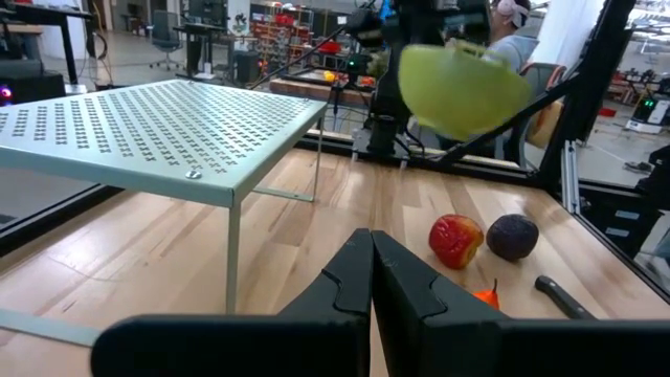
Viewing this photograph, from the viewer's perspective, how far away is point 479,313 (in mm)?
58

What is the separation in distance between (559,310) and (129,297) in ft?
1.43

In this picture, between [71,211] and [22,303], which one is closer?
[22,303]

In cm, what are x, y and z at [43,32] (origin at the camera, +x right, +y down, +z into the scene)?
(-268.8, -144.5, 306.5)

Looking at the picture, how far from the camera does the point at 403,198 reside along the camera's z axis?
0.59 metres

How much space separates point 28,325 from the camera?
0.26 metres

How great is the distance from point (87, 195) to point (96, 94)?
14.5cm

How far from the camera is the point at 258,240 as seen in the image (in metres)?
0.41

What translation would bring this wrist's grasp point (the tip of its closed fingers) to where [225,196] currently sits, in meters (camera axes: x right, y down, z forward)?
(-0.074, -0.016, 0.084)

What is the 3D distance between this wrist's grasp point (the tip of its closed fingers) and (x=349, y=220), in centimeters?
38.4

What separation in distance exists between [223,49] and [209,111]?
3.72 m

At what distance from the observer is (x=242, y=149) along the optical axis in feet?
0.83

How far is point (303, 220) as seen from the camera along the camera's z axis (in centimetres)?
47.5

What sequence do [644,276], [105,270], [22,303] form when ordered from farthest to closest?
[644,276]
[105,270]
[22,303]

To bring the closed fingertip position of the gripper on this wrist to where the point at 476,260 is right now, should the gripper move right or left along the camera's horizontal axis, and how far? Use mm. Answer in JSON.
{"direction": "right", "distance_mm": 171}

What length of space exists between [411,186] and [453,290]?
1.928ft

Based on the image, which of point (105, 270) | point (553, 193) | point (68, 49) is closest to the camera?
point (105, 270)

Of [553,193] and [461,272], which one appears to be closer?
[461,272]

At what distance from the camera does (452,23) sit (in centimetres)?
41.7

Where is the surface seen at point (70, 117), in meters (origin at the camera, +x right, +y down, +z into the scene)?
(-0.216, -0.059, 0.271)

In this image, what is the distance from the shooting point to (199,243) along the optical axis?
1.282 ft

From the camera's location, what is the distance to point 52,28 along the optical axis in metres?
3.11

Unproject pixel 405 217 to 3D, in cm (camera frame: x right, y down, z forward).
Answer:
(10.5, 4.0, 52.4)

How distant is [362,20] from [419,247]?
0.32m

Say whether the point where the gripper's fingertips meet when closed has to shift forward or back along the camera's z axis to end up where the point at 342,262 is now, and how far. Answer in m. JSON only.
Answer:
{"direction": "back", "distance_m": 0.030}

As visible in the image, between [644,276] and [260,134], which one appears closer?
[260,134]

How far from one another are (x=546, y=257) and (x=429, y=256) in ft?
0.59
